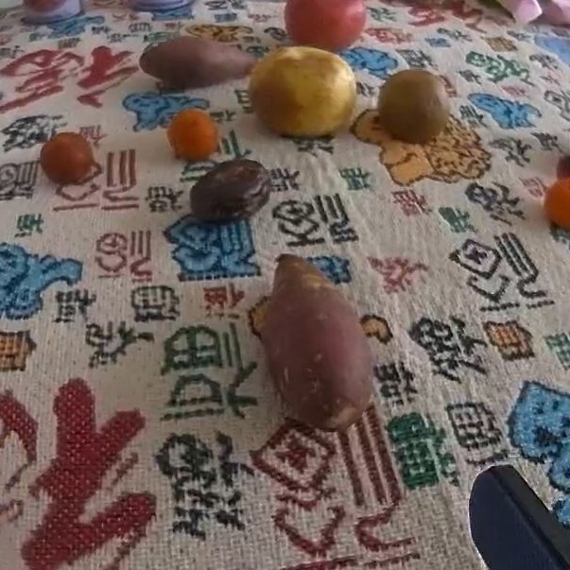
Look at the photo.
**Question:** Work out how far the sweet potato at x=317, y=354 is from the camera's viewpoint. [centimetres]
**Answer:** Roughly 20 cm from the viewpoint.

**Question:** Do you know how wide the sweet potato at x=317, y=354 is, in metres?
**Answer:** I'd estimate 0.04 m.

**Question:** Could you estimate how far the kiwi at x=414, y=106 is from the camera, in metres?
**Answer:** 0.33 m, roughly.

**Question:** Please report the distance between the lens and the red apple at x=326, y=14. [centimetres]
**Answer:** That's 41 cm.

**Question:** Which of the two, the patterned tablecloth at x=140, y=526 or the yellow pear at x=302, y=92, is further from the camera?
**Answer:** I think the yellow pear.

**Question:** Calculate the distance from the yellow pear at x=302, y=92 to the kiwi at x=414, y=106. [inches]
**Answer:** Just about 3 in.

